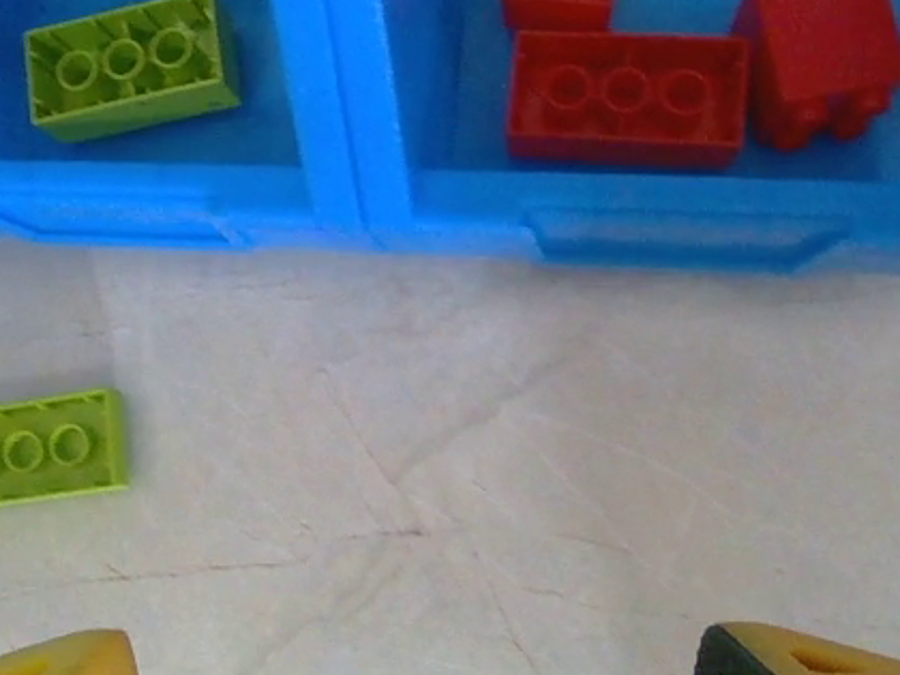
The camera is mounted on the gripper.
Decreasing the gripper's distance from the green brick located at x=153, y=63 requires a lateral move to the left.
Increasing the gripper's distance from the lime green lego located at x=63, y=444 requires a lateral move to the right.
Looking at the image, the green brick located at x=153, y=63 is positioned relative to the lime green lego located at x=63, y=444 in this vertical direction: up.
